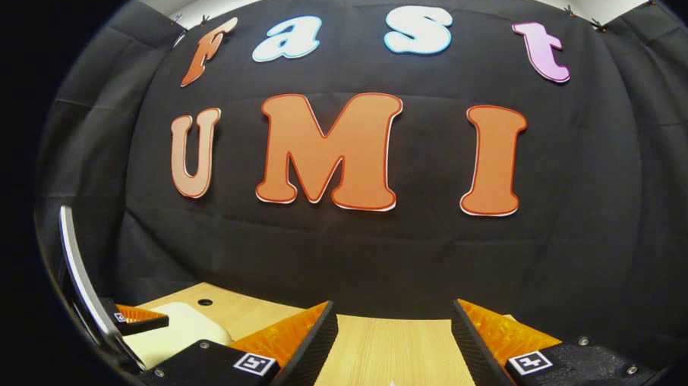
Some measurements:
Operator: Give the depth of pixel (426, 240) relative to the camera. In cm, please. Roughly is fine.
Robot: 55 centimeters
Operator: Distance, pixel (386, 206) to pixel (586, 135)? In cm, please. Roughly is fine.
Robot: 62 centimeters
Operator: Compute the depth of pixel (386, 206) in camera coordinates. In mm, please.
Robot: 549 millimeters
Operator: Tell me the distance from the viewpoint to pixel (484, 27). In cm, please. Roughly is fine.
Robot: 46 centimeters
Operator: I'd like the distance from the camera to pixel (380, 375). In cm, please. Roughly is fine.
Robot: 37 centimeters
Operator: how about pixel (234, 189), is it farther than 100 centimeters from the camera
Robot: nope
